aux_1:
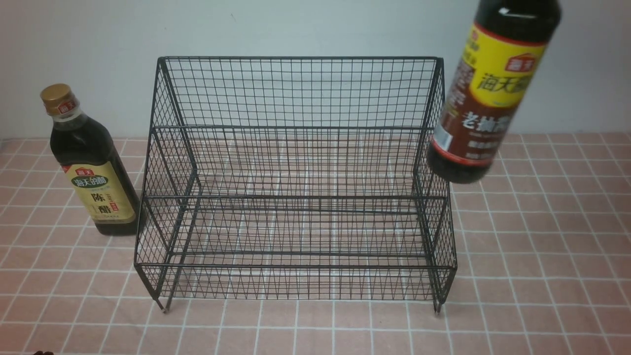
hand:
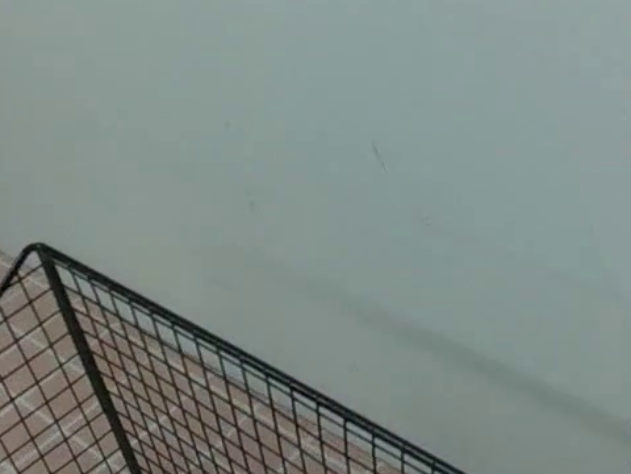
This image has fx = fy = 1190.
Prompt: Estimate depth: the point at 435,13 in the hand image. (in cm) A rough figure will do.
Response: 47

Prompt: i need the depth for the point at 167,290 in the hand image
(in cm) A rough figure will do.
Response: 80

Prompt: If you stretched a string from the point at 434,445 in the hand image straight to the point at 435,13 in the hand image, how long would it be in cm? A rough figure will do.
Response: 29

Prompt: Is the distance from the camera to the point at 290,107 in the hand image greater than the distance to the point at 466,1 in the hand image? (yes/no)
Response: yes

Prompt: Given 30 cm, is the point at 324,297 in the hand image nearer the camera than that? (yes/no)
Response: no

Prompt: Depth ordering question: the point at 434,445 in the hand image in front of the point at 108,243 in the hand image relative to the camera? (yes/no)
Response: yes

